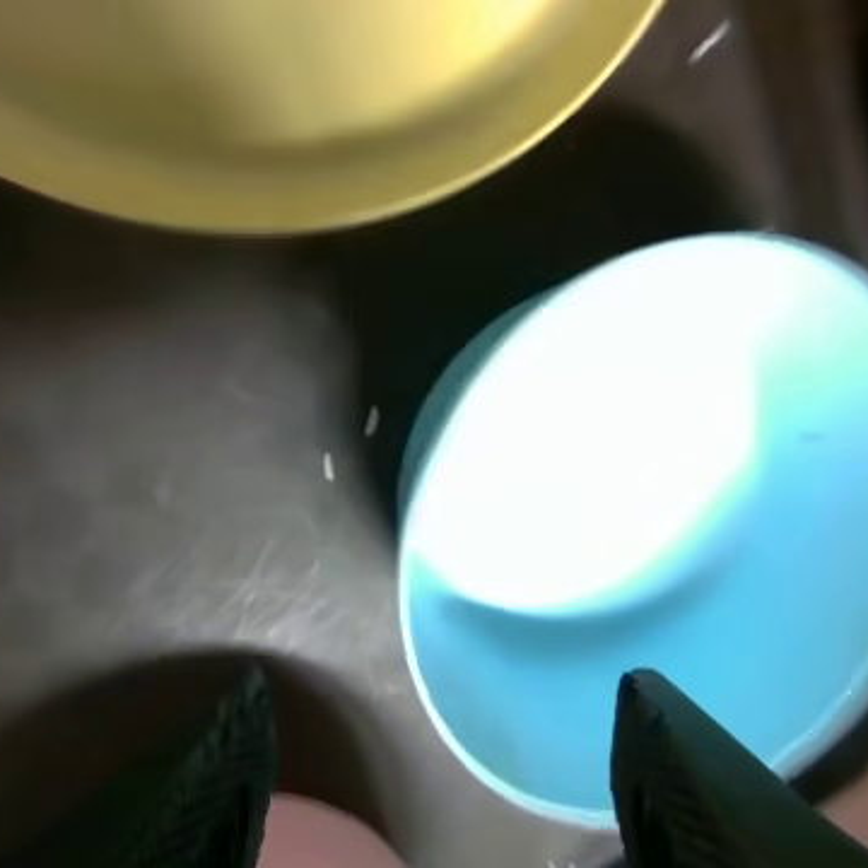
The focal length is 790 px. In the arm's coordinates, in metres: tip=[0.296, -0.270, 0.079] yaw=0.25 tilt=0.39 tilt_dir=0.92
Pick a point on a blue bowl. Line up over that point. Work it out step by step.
Blue bowl: at (693, 505)
Going straight down, the gripper lands at: (312, 504)
Gap right in the image ~ 0.098 m
Gap up in the image ~ -0.007 m
Image right, in the arm's axes = (cos(yaw), sin(yaw)) = (cos(0.25), sin(0.25)) = (0.969, 0.247)
Image up, in the arm's axes = (-sin(yaw), cos(yaw)) = (-0.247, 0.969)
Move = gap right * image right + gap up * image up = 0.098 * (0.969, 0.247) + (-0.007) * (-0.247, 0.969) = (0.097, 0.017) m
New position = tip + move = (0.296, -0.270) + (0.097, 0.017) = (0.393, -0.253) m
Distance to move = sqrt(0.097**2 + 0.017**2) = 0.098 m
Lined up before moving (within 0.02 m)? 0.098 >= 0.02, so no
